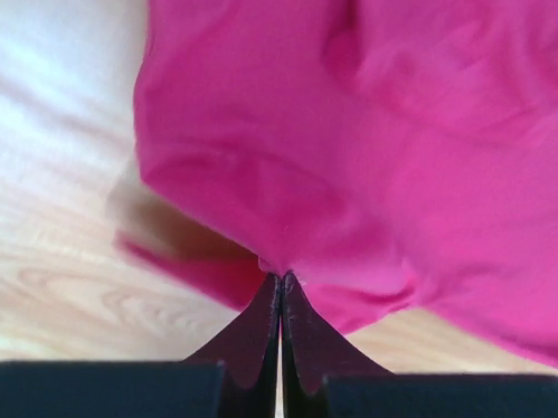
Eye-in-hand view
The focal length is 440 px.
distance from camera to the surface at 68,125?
The depth is 7.8 inches.
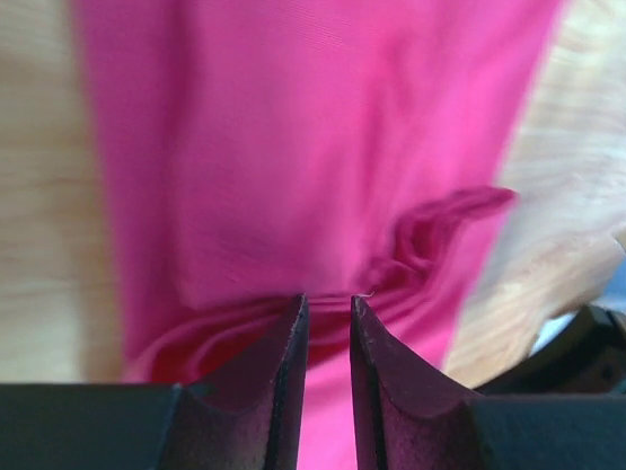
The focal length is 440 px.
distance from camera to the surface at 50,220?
The depth is 4.4 inches.
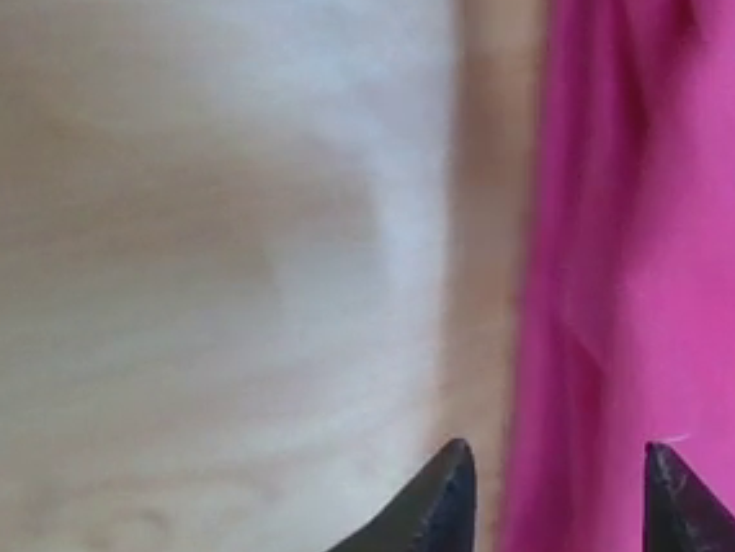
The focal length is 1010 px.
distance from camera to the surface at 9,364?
The depth is 6.3 inches.
